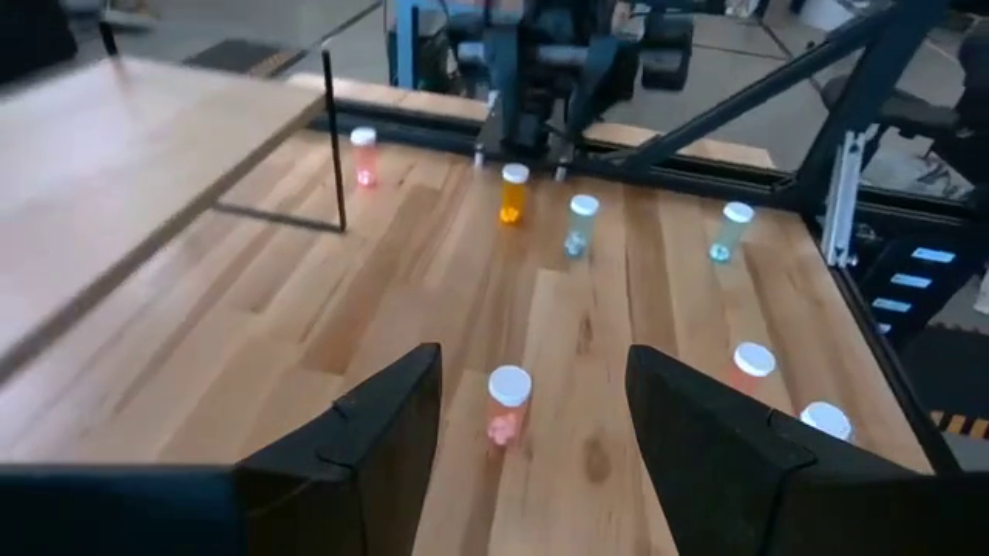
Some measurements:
alignment move for the pink white-capped bottle seen at column 507, row 405? In centimetres, please. -> left: 0.5 cm, down: 12.5 cm
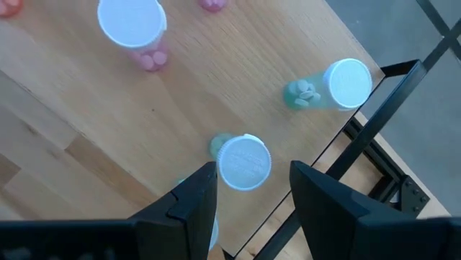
alignment move for the pale green bottle seen at column 244, row 160? In centimetres, please. -> left: 0.6 cm, up: 0.3 cm
